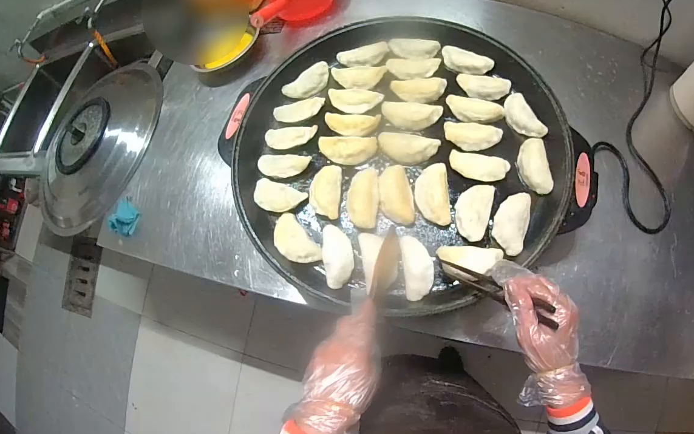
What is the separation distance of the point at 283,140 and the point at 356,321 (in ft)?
1.195

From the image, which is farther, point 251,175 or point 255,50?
point 255,50

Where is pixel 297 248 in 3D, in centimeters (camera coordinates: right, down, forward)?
(-7.6, 4.6, 56.0)

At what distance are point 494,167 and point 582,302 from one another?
280 millimetres

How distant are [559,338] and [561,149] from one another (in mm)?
330

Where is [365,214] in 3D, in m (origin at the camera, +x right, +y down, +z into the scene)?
(0.028, -0.004, 0.561)

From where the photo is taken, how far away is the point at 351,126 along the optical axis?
61.7 centimetres

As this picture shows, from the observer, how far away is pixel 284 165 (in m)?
0.612

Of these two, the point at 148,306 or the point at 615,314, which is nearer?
the point at 615,314

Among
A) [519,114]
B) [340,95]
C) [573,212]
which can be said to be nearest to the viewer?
[573,212]

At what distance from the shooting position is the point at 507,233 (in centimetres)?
52.3

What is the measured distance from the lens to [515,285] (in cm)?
34.7

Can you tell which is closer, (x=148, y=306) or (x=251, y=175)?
(x=251, y=175)

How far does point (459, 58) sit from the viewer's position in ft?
2.051

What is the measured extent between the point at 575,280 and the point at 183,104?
897mm

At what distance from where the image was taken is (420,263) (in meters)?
0.513

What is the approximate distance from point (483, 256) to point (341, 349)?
260mm

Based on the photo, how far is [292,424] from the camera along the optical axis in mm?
323

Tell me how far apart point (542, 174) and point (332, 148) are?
0.341 meters

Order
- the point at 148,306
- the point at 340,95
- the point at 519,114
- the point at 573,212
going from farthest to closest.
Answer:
the point at 148,306, the point at 340,95, the point at 519,114, the point at 573,212

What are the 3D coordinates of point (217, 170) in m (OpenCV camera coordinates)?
(-0.258, -0.096, 0.712)

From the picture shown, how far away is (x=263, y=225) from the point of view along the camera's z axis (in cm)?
58.4

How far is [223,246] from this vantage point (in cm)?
66.8
